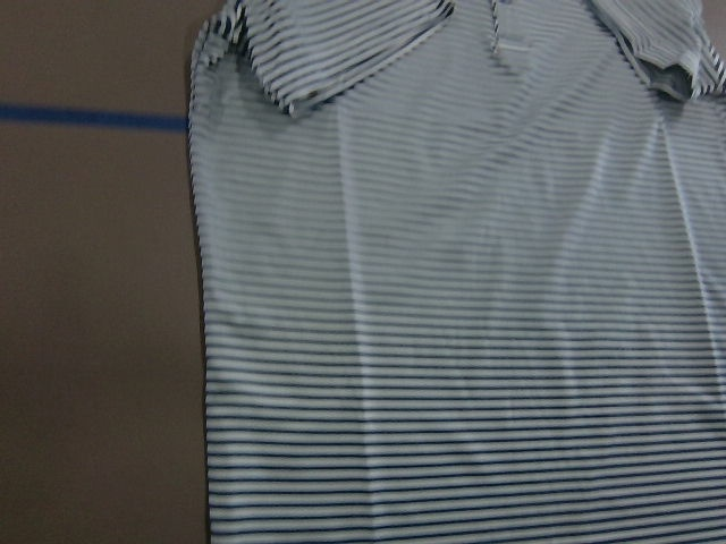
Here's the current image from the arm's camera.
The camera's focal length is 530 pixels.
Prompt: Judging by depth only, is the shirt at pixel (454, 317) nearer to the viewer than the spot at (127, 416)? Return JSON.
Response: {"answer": false}

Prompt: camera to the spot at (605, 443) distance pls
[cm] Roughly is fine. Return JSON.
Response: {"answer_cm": 33}

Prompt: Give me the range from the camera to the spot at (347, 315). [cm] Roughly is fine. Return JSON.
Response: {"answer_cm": 29}

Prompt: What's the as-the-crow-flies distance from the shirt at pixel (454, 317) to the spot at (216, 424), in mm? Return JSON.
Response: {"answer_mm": 145}

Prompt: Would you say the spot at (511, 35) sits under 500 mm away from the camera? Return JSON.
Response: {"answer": true}

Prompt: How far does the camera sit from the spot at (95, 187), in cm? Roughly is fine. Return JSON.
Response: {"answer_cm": 27}

